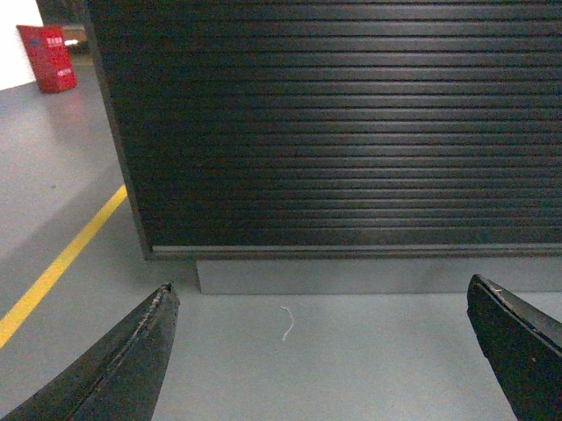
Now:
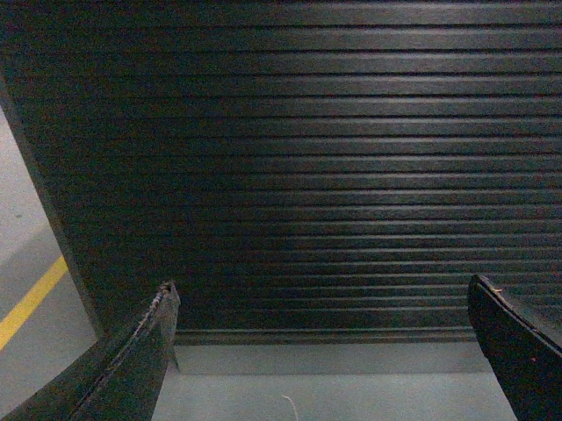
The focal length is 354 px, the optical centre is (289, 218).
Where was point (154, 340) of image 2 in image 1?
on the gripper
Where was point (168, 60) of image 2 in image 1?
[208, 59]
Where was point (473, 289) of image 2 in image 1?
on the gripper
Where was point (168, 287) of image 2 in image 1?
on the gripper
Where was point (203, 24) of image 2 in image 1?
[230, 37]
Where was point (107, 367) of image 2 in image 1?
on the gripper
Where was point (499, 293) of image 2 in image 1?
on the gripper
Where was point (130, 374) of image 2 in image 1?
on the gripper
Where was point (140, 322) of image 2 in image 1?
on the gripper
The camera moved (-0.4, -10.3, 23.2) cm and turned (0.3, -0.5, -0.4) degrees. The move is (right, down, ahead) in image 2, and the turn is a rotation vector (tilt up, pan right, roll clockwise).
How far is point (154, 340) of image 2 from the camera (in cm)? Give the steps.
Same point in image 1: it moves with the camera, so can't triangulate
Estimated depth ≈ 8.4 cm
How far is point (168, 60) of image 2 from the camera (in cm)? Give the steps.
Same point in image 1: (208, 59)
Lens distortion: small
With the camera's turn undone = (208, 59) rotated by (-0.3, 0.5, 0.4) degrees = (213, 61)
Disparity in x = 213 - 168 = 45 px
Pixels from centre = 213 - 289 = -76 px
Depth = (focal length * move right - pixels from centre * move ahead) / disparity = (354 * (-0.4) - (-76) * 23.2) / 45 = (-141.6 - (-1763.2)) / 45 = 1621.6 / 45 = 36.0 cm
